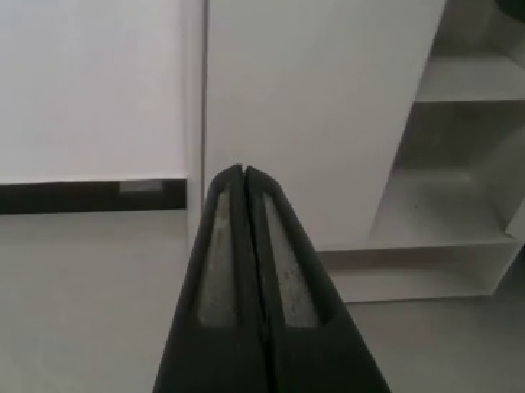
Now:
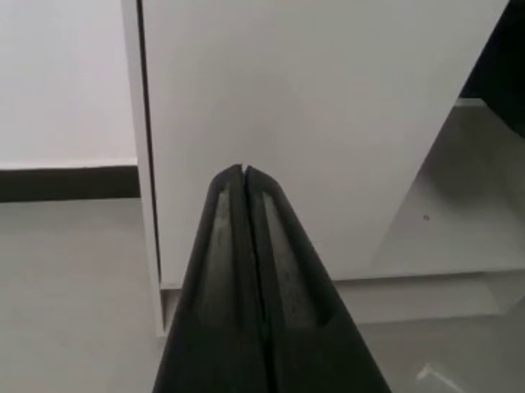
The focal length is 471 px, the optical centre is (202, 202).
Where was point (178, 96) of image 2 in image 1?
[233, 79]
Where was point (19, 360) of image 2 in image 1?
[80, 332]
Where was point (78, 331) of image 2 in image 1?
[129, 309]
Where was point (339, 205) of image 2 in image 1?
[343, 172]
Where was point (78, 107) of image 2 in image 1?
[130, 127]
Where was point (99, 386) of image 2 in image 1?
[149, 351]
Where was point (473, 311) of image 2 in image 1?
[461, 291]
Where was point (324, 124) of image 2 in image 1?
[330, 102]
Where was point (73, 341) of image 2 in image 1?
[124, 317]
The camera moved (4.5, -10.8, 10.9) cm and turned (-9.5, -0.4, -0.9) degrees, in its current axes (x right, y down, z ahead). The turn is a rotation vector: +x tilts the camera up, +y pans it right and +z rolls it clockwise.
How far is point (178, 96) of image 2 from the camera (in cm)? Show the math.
In image 1: (233, 79)
Lens distortion: small
Without the rotation = (233, 79) rotated by (9.5, 0.4, 0.9) degrees = (241, -9)
Shift in y = -9 - 96 = -105 px
Pixels from centre = -9 - 202 = -211 px
Depth = (focal length * move down - pixels from centre * move ahead) / shift = (471 * (-10.8) - (-211) * 10.9) / (-105) = (-5086.8 - (-2299.9)) / (-105) = -2786.9 / (-105) = 26.5 cm
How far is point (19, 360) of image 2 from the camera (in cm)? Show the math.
In image 1: (80, 332)
Lens distortion: small
Without the rotation = (80, 332) rotated by (9.5, 0.4, 0.9) degrees = (86, 249)
Shift in y = 249 - 360 = -111 px
Pixels from centre = 249 - 202 = 47 px
Depth = (focal length * move down - pixels from centre * move ahead) / shift = (471 * (-10.8) - 47 * 10.9) / (-111) = (-5086.8 - 512.3) / (-111) = -5599.1 / (-111) = 50.4 cm
